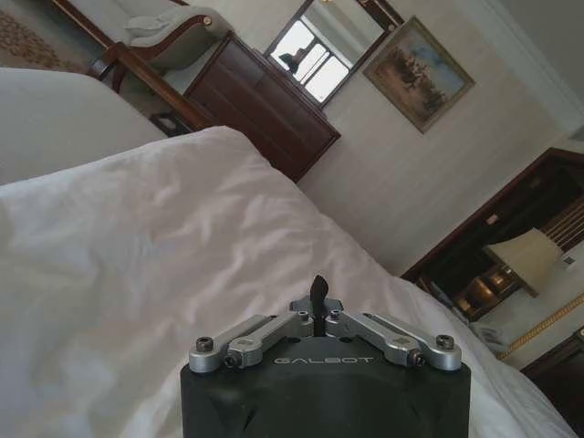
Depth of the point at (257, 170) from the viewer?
Its depth is about 49.7 inches.

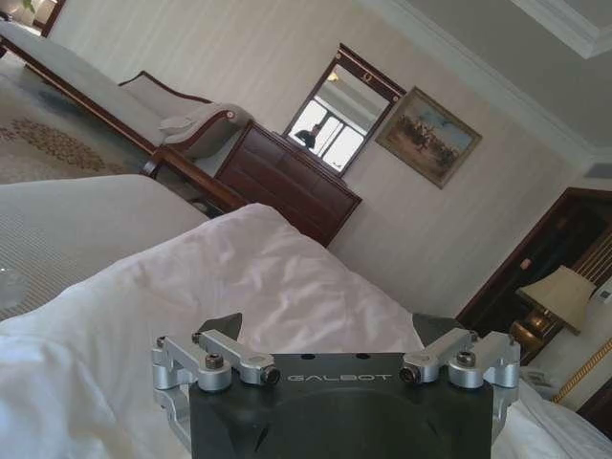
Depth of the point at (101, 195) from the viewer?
Its depth is about 48.2 inches.

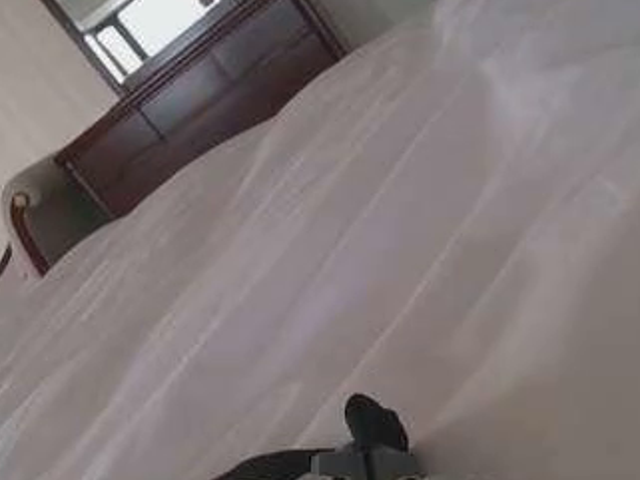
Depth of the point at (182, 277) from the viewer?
Its depth is about 25.1 inches.

